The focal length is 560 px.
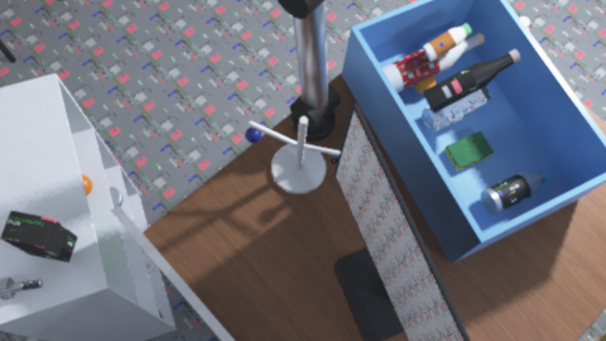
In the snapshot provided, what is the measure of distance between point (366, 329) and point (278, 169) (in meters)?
0.456

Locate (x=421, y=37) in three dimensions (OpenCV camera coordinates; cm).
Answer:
(33.1, -37.4, 158.6)

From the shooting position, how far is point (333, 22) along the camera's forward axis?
2.699m

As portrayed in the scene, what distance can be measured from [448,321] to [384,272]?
12.09 inches

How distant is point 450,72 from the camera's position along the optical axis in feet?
5.269

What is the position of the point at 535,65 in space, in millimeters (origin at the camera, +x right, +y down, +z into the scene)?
(583, -264, 1411)

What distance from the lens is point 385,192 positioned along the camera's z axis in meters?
1.044

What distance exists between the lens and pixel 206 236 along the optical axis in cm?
140.3

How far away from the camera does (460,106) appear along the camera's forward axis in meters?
1.394

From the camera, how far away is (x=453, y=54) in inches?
58.10

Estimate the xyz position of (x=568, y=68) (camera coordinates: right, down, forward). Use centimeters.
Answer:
(125.5, -48.0, 266.2)

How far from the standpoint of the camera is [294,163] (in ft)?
4.825

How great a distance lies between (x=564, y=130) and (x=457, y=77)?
32.6 cm

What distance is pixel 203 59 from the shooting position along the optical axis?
259.1 cm

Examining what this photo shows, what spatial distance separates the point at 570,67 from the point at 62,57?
235.4cm

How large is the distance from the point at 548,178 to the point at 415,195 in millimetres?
373

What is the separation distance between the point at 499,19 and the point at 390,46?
0.939ft

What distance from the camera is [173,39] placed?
2.623m
